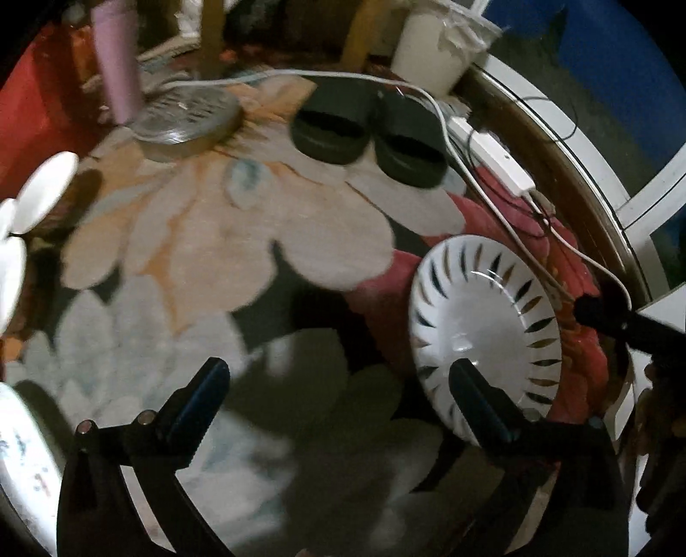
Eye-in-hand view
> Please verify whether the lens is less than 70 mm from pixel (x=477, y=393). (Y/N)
N.
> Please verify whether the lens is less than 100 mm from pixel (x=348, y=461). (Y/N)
N.
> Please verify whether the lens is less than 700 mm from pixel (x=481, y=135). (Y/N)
Y.
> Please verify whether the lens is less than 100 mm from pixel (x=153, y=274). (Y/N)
N.
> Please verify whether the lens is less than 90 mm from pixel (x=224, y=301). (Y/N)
N.
